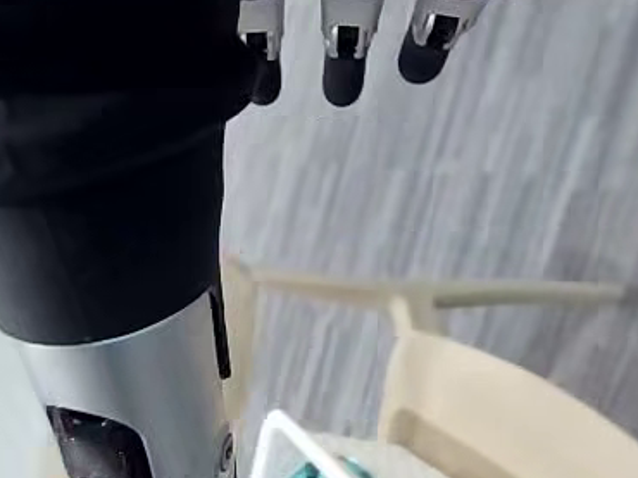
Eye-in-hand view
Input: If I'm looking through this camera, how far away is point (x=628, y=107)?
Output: 0.83 meters
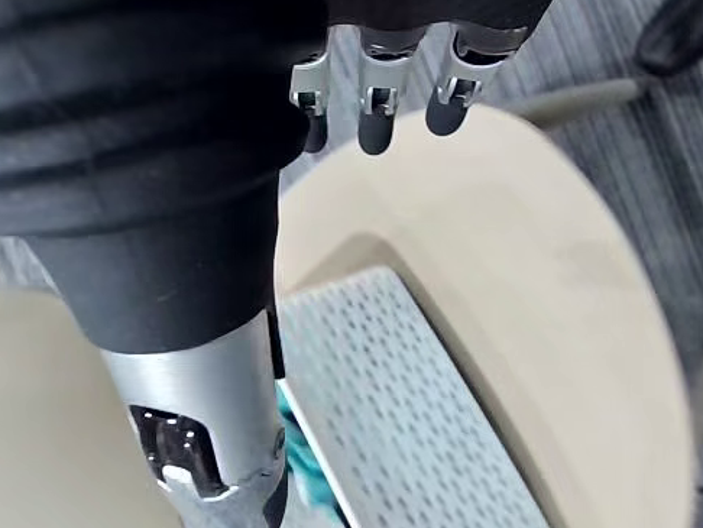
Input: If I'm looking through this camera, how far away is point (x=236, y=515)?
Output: 0.08 meters
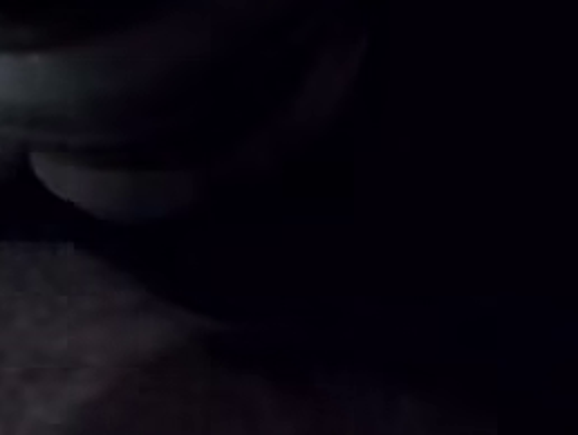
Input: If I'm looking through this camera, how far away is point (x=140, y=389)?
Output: 0.06 meters
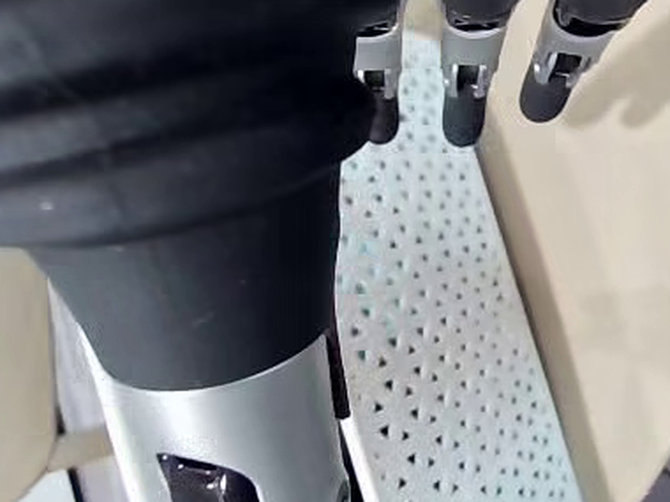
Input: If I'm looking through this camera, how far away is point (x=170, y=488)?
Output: 0.07 meters
